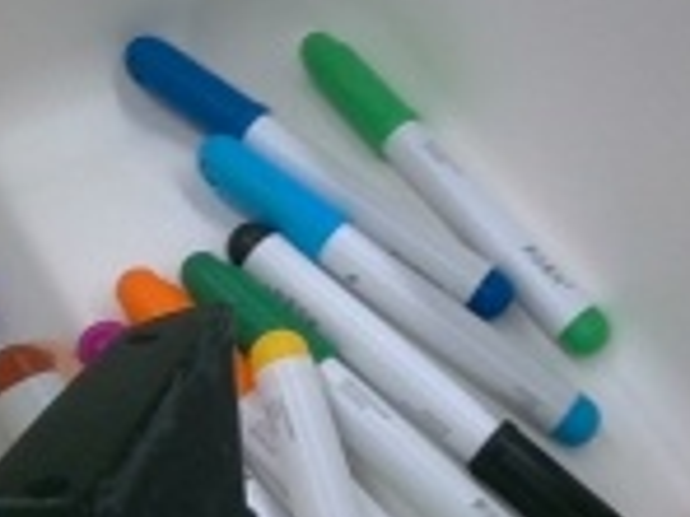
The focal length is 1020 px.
Seen from the camera, the point at (x=538, y=146) lies at a depth of 0.290 m.
The direct distance between the point at (x=296, y=34) and the point at (x=282, y=398) works out to 0.134 m.
The actual distance between the point at (x=263, y=95) and the point at (x=198, y=48) is close to 0.024 m.
The point at (x=296, y=34) appears at a camera distance of 0.332 m.
Ranking the point at (x=282, y=398) and the point at (x=198, y=48) by depth, the farther comes out as the point at (x=198, y=48).
